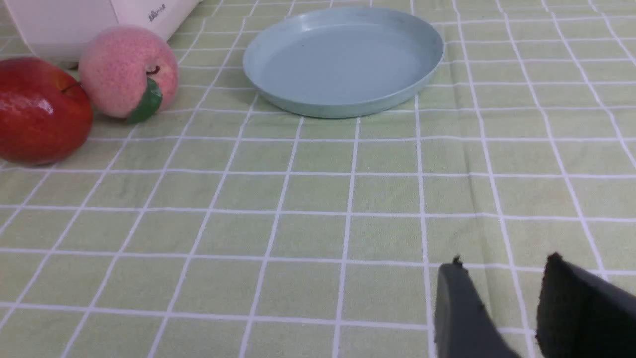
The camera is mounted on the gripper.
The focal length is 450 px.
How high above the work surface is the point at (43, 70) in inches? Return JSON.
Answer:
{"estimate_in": 3}
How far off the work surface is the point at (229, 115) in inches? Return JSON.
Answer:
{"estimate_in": 0}
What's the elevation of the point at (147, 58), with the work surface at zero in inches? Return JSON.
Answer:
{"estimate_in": 2}
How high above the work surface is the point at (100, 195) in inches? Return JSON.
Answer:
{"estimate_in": 0}
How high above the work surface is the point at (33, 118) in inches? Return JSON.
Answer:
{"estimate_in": 2}
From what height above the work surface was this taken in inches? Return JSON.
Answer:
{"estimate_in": 9}
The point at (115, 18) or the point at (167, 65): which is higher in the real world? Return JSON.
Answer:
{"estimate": "point at (115, 18)"}
